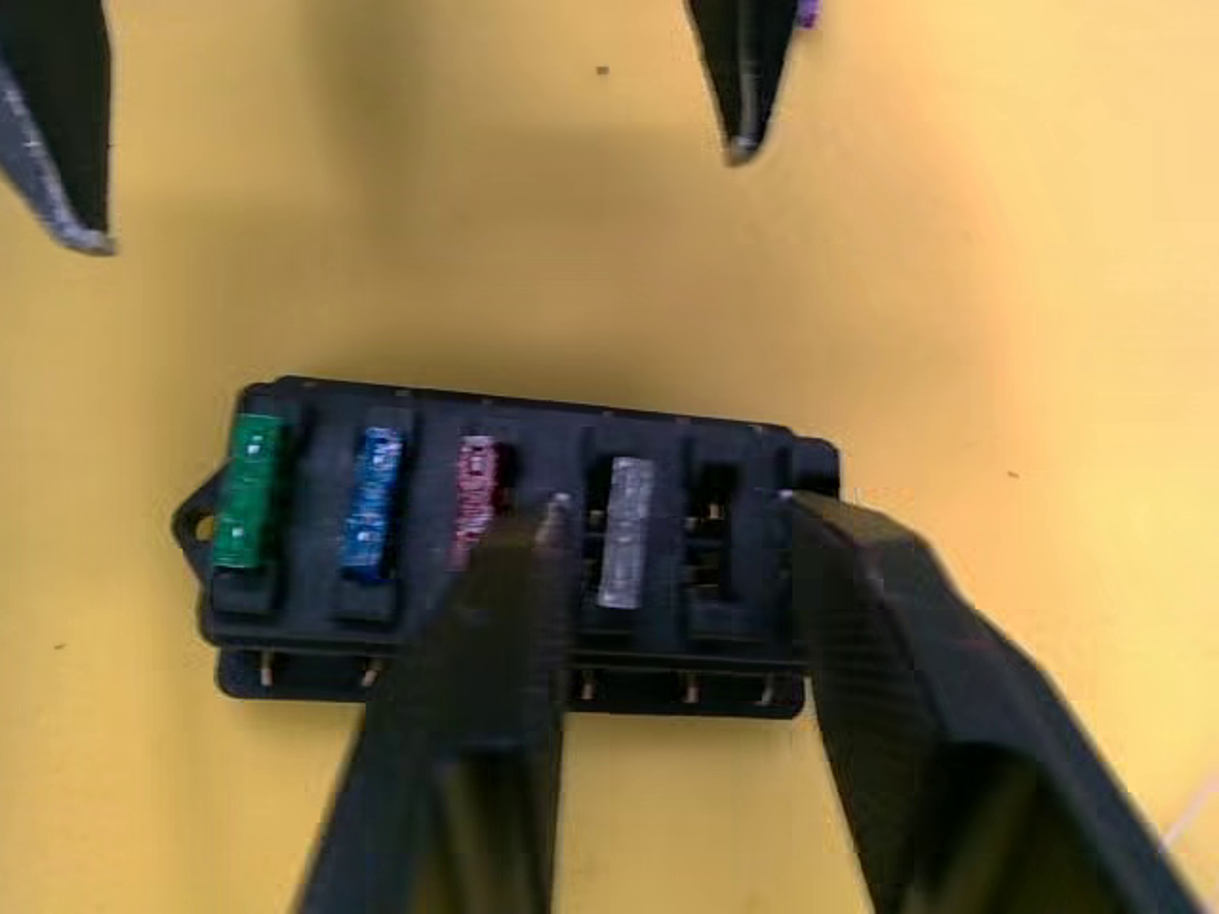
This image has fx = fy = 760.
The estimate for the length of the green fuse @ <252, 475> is 2.1 centimeters.
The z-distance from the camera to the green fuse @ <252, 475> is 10.2 centimeters.
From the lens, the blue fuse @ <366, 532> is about 10.2 centimeters away.
